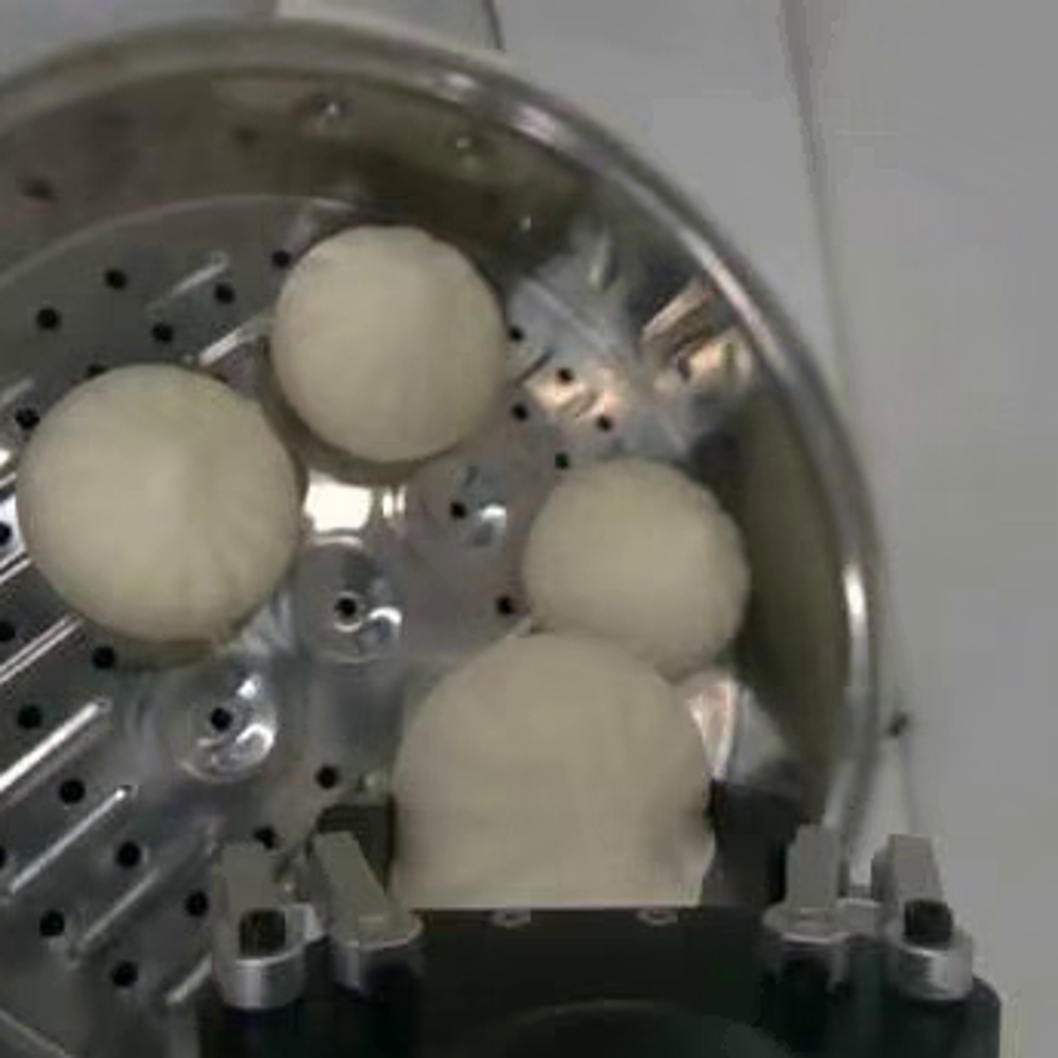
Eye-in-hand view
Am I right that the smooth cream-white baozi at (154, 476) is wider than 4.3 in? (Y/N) N.
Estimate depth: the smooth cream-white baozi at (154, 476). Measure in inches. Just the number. 9.9
